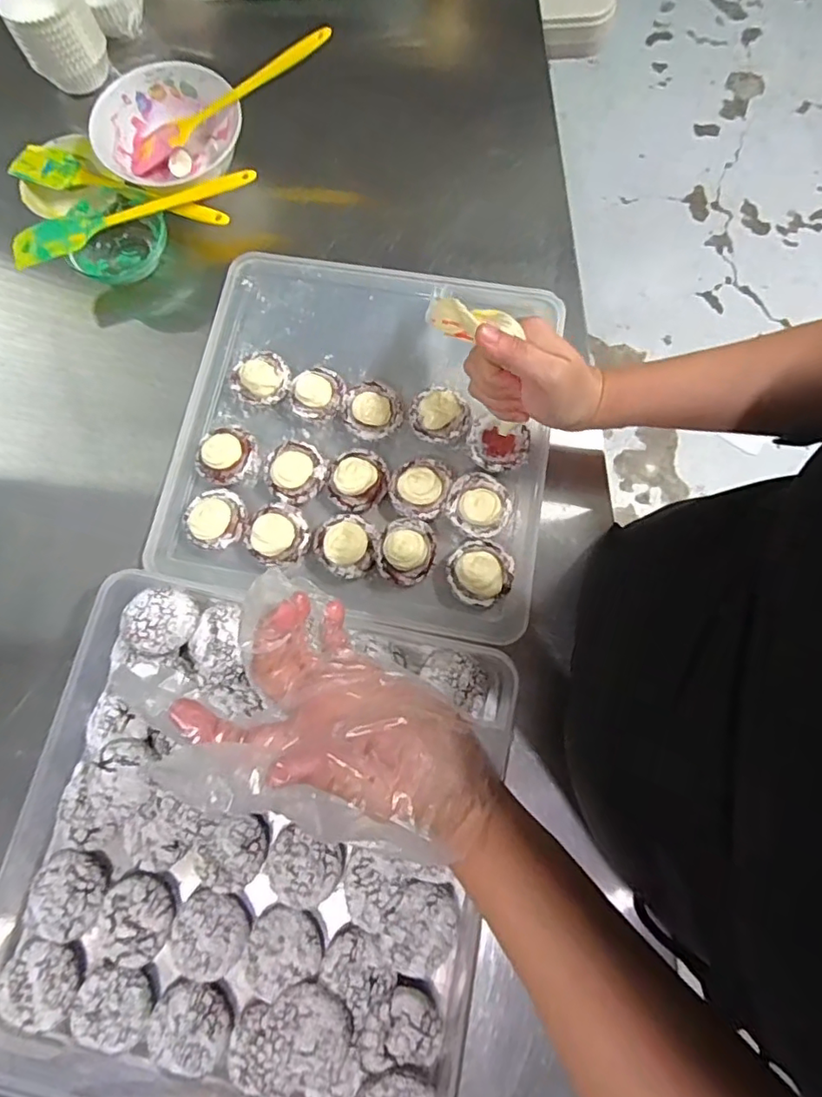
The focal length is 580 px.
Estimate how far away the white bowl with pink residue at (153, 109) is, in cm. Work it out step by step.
Edge pixels: (87, 127), (242, 126)
True size ≈ 14.1 cm
Apparent size = sqrt((242 - 87)^2 + (127 - 126)^2) = 155 px
Distance = focal length * true size / apparent size = 580 * 14.1 / 155 = 52.8 cm
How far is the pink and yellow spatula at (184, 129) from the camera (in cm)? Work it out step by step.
Edge pixels: (131, 165), (331, 28)
True size ≈ 21.2 cm
Apparent size = sqrt((331 - 131)^2 + (165 - 28)^2) = 242 px
Distance = focal length * true size / apparent size = 580 * 21.2 / 242 = 50.8 cm
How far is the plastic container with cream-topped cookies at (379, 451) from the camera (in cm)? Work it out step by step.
Edge pixels: (184, 413), (545, 483)
True size ≈ 30.3 cm
Apparent size = sqrt((545 - 184)^2 + (483 - 413)^2) = 368 px
Distance = focal length * true size / apparent size = 580 * 30.3 / 368 = 47.8 cm
